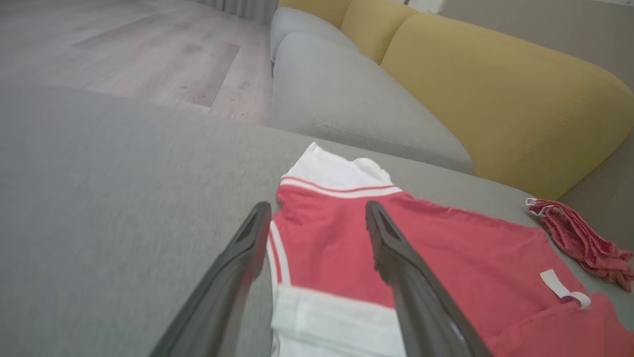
In camera coordinates, the spot at x=243, y=26 has a depth of 2568 mm.
Straight-line distance, the spot at x=243, y=26 to the spot at x=261, y=133: 2874 mm.
The spot at x=555, y=65 and the spot at x=427, y=210 are 687 mm apart.
Between the spot at x=555, y=65 and the spot at x=419, y=315, the one closer to the camera is the spot at x=419, y=315.
